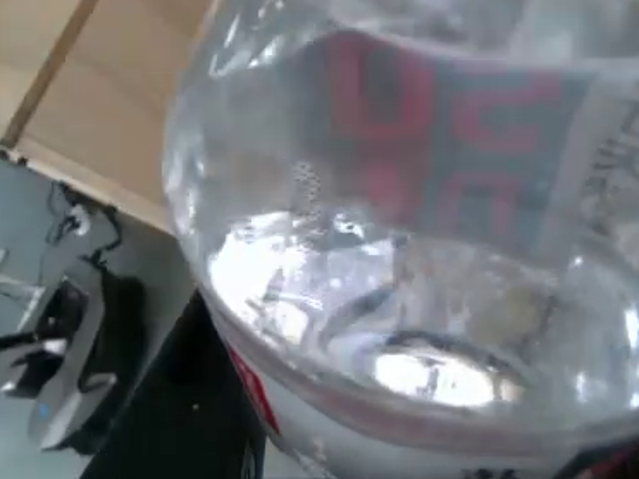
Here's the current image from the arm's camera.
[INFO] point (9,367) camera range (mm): 1786
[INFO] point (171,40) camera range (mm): 785
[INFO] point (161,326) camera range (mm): 1788
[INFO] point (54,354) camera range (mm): 1796
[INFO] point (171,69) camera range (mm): 786
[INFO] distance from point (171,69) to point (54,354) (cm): 132
